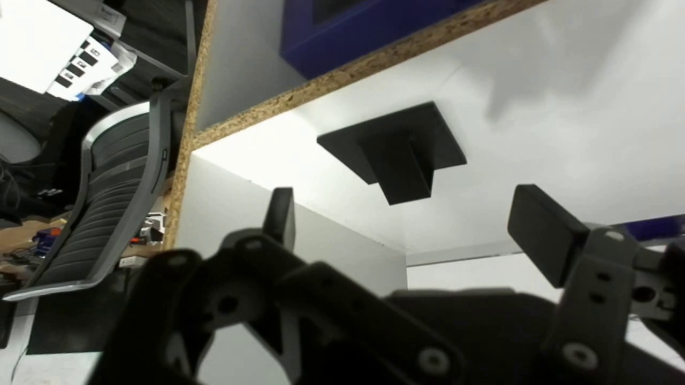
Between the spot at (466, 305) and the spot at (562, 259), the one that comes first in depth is the spot at (466, 305).
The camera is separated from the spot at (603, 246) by 4.2 inches.
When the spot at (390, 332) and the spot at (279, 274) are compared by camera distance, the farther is the spot at (279, 274).
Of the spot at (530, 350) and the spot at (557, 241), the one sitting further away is the spot at (557, 241).
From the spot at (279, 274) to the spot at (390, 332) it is 1.4 inches.
